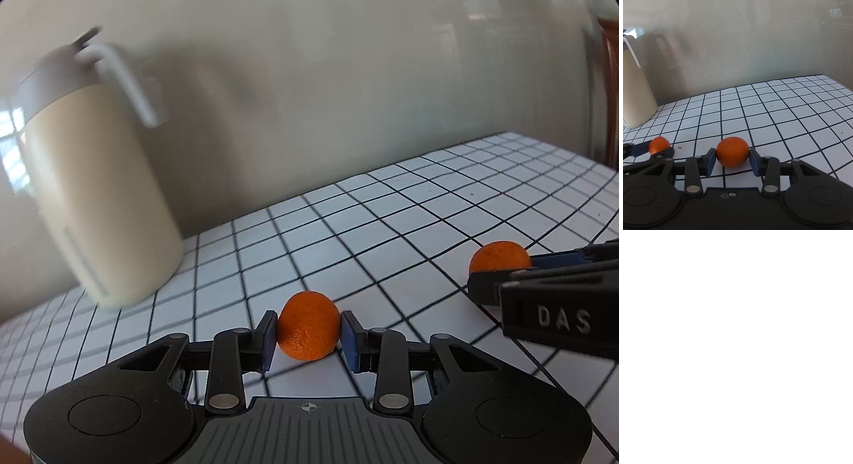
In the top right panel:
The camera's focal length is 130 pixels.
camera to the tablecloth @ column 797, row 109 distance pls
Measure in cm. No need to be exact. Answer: Approx. 25cm
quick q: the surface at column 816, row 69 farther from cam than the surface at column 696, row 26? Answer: Yes
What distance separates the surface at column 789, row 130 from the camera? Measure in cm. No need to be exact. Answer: Approx. 21cm
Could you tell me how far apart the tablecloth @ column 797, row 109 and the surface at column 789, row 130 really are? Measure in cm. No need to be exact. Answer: Approx. 7cm
